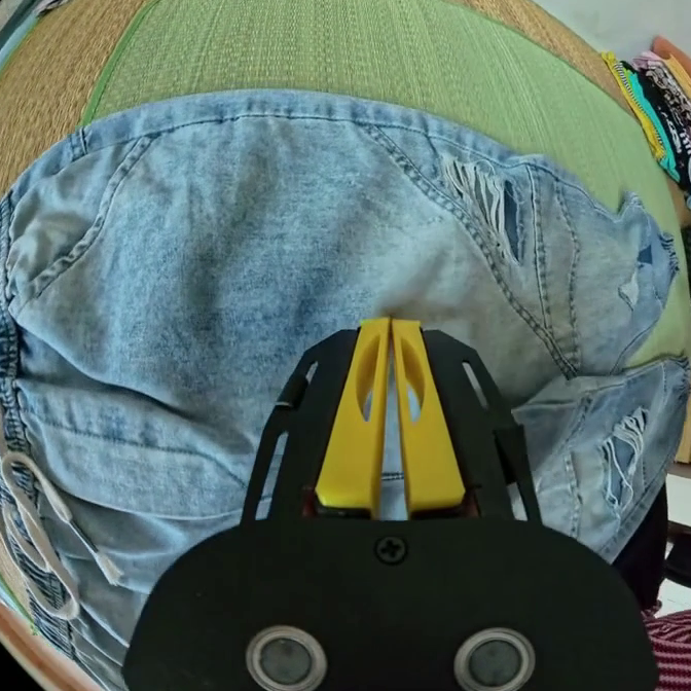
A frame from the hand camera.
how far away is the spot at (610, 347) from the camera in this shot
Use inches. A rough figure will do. 9 in
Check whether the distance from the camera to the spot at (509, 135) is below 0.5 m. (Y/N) Y
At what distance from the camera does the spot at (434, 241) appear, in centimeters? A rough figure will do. 17 cm
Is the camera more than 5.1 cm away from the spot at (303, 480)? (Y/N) Y
